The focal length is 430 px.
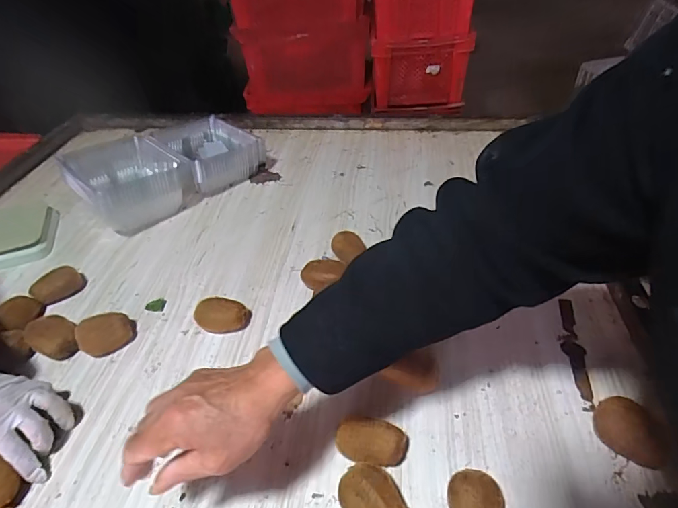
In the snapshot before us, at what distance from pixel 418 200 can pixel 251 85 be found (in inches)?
50.23

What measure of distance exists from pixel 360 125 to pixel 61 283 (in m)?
0.67

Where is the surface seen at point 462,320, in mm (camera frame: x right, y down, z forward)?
(106, 58, 368)

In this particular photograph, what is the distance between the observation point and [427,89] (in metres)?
1.68

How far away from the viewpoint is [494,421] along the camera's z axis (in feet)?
1.61

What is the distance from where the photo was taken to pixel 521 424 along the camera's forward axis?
1.596 ft

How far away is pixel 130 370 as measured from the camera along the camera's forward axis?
22.04 inches

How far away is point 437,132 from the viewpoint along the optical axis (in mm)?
968

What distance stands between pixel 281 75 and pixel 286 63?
0.07m

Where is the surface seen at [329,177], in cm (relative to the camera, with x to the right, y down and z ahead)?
(-2.0, -15.6, 86.8)

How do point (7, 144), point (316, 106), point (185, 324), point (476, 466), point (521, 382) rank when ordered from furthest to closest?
1. point (316, 106)
2. point (7, 144)
3. point (185, 324)
4. point (521, 382)
5. point (476, 466)

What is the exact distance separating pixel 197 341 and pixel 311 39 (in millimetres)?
1343

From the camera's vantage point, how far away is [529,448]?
467 millimetres

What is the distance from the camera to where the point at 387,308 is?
34.4 cm

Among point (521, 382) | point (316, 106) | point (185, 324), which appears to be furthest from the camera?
point (316, 106)

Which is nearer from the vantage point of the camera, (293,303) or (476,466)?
(476,466)

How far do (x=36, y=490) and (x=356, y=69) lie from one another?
5.212ft

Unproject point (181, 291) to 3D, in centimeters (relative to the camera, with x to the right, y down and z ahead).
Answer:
(-24.3, 5.8, 65.9)

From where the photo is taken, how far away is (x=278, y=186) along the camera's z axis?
33.55 inches

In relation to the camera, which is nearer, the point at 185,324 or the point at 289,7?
the point at 185,324

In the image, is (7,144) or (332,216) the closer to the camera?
(332,216)

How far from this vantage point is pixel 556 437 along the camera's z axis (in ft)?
1.56

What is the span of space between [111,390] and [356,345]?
36.6 cm
